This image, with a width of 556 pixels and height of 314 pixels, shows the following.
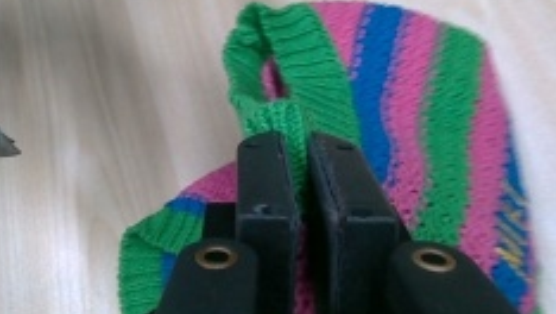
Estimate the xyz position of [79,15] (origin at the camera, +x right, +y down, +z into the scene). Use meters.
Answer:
(-0.106, -0.076, 0.266)

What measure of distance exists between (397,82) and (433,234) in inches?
2.27

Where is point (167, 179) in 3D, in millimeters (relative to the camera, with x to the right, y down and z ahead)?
(-48, 10, 220)

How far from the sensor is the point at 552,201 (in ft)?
0.654

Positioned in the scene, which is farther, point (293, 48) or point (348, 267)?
point (293, 48)

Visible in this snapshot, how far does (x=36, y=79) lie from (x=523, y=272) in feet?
0.749

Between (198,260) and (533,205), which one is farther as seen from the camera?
(533,205)

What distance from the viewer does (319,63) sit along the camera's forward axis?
0.187 meters

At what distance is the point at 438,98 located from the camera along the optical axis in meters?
0.190

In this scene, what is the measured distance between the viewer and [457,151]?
17.9 cm

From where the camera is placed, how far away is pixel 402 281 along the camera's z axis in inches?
2.72

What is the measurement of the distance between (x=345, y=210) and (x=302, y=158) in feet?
0.126

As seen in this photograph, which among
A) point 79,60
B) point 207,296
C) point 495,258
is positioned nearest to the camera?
point 207,296

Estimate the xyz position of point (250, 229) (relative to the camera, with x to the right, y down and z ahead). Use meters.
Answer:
(-0.004, 0.011, 0.079)

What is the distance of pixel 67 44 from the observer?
0.259 metres

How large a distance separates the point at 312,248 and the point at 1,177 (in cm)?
19.0

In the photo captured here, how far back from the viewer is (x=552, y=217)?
197mm

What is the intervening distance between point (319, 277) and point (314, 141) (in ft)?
0.117

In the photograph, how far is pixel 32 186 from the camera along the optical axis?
0.226 m

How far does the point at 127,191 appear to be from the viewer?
0.723 feet

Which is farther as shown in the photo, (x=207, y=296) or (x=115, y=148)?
(x=115, y=148)

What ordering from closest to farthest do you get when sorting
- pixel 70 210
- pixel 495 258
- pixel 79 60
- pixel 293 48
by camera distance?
pixel 495 258 < pixel 293 48 < pixel 70 210 < pixel 79 60

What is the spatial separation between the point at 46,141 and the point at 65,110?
0.057ft
